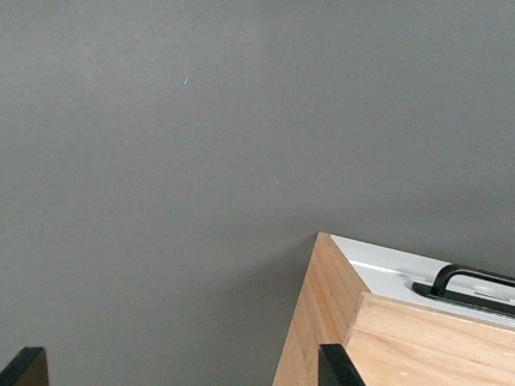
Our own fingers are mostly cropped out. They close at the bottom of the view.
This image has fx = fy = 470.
1. How far sideways must you move the gripper to be aligned with the closed white-fronted wooden drawer near (497, 288)?
a. 11.8 inches left b. 11.8 inches right
b
2. How far in front of the end effector tip, along its axis, is the closed white-fronted wooden drawer near (497, 288)?
a. 7.4 inches b. 19.1 inches c. 30.6 inches d. 11.9 inches
d
